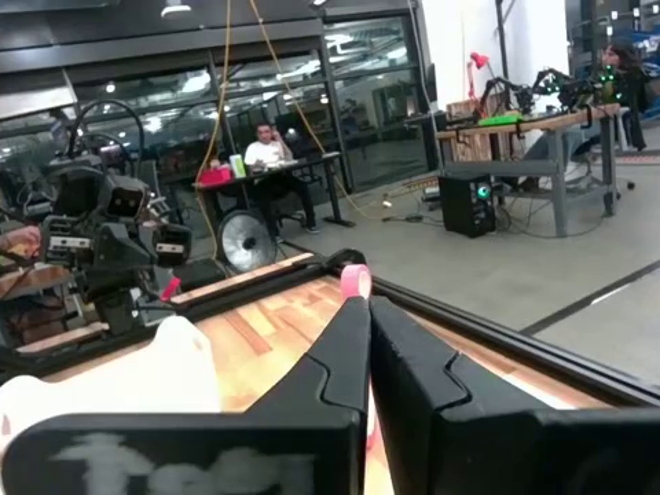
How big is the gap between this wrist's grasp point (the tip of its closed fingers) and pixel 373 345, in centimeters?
2.0

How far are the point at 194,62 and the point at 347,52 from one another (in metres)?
1.620

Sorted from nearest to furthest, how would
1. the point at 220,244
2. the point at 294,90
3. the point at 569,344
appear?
the point at 569,344
the point at 220,244
the point at 294,90

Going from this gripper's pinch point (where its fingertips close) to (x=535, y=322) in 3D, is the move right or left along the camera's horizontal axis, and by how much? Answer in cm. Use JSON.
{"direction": "right", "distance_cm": 98.2}

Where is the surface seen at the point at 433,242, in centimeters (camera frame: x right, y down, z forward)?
(84.8, -4.0, 365.6)

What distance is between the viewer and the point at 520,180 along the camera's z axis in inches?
139.77

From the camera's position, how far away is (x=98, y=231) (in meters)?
0.549

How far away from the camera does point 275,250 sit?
11.742 feet

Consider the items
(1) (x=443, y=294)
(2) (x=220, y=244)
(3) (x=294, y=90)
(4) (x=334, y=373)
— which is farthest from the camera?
(3) (x=294, y=90)

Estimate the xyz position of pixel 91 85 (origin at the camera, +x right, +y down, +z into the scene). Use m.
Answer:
(-2.238, -1.516, 4.180)

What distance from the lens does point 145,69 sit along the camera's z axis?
14.096 feet

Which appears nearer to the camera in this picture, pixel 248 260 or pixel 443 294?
pixel 443 294

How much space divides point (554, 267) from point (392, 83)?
10.370 ft

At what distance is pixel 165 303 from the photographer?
0.760 metres

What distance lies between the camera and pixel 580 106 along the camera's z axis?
3.139 meters

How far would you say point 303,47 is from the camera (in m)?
4.716

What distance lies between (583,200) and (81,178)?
3.666m

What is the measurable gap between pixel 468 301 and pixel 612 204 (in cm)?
169.3

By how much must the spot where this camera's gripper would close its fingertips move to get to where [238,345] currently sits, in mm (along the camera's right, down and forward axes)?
(-139, 119, 518)

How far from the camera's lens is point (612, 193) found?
3317mm

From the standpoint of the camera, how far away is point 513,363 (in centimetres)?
45.3

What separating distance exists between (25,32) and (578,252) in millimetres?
4818

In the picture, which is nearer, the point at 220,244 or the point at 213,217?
the point at 220,244

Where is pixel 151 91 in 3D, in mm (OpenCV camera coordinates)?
(-1734, -1521, 4348)

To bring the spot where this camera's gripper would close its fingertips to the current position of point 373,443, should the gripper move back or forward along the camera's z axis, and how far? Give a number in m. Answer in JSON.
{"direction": "forward", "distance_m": 0.274}

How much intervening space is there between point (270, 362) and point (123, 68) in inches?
178.23

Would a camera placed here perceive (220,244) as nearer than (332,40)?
Yes
